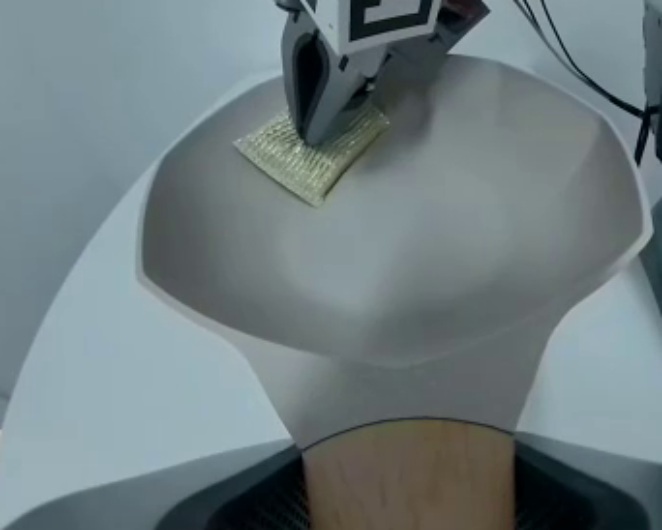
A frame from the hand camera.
Query: what's the gap in depth from point (331, 89) to point (260, 45)
Answer in metres. Number only.
Result: 0.385
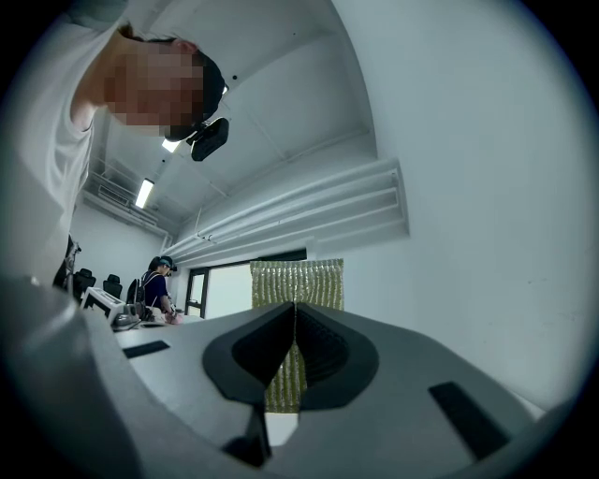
Query: what's the gap in depth from point (319, 209) to point (218, 260)
Answer in metres. Number only.
Result: 0.859
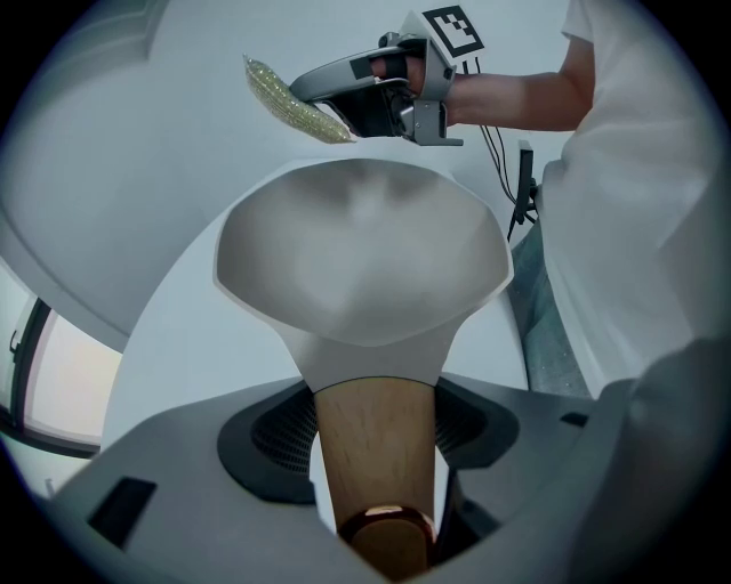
Query: what's the gap in depth from point (362, 161) to point (249, 153)
Answer in metres. Number only.
Result: 0.291
